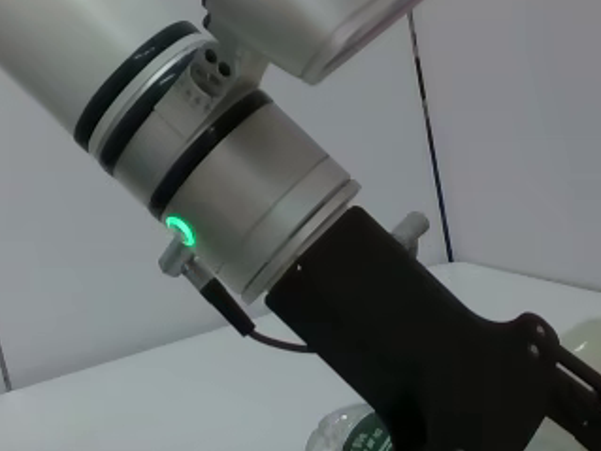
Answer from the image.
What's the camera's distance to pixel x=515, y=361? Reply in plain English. Pixel x=515, y=361 sits about 0.387 meters away.
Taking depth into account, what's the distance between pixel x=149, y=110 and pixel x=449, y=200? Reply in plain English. Straight line: 0.644 meters.
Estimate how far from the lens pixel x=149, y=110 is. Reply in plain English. I'd estimate 0.396 meters.
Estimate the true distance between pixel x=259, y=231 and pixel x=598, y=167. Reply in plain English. Straight line: 0.489 meters.
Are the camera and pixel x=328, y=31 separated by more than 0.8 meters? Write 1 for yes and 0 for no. 0
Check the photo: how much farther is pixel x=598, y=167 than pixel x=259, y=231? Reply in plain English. Pixel x=598, y=167 sits 0.431 meters further back.
